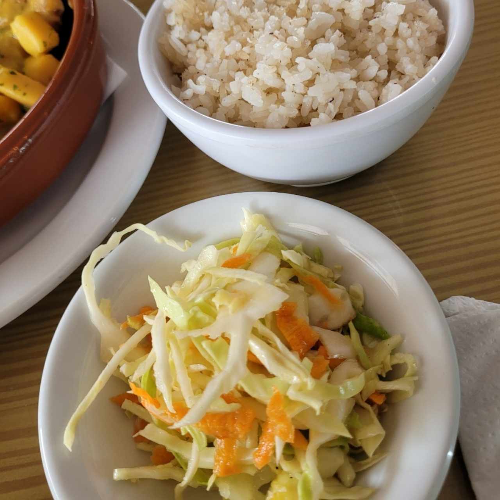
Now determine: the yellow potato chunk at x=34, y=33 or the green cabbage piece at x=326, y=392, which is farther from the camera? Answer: The yellow potato chunk.
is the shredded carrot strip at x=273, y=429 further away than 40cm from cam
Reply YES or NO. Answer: NO.
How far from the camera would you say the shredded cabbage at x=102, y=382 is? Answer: 26.9cm.
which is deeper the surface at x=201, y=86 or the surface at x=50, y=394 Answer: The surface at x=201, y=86.
